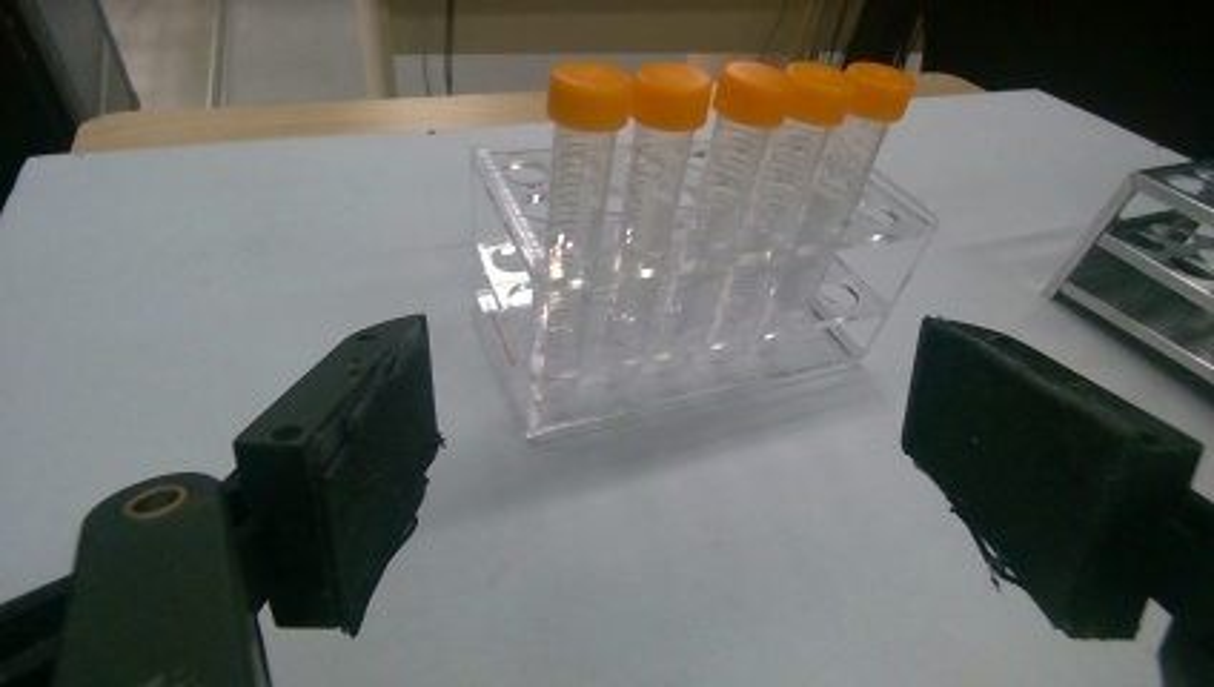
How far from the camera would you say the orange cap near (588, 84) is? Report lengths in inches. Looks like 5.9 inches.
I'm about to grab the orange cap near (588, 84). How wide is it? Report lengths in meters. Something like 0.020 meters.
